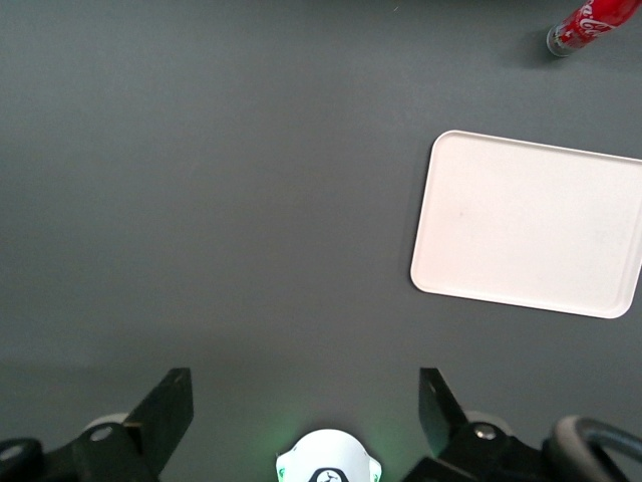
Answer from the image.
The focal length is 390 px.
Between the tray near [530, 223] and the bottle near [591, 21], the one closer to the camera is the bottle.
The estimated depth of the surface at [283, 63] from the camera is 23.4 in.
The distance from the camera to the surface at [248, 393] is 25.9 in.
The Euclidean distance from the tray near [530, 223] to the bottle near [591, 21] measures 11.2 in.
Seen from the camera, the surface at [459, 402] lies at a depth of 25.9 in.
The surface at [338, 273] is at a depth of 24.9 in.
The z-distance from the camera to the surface at [281, 266] is 24.9 in.
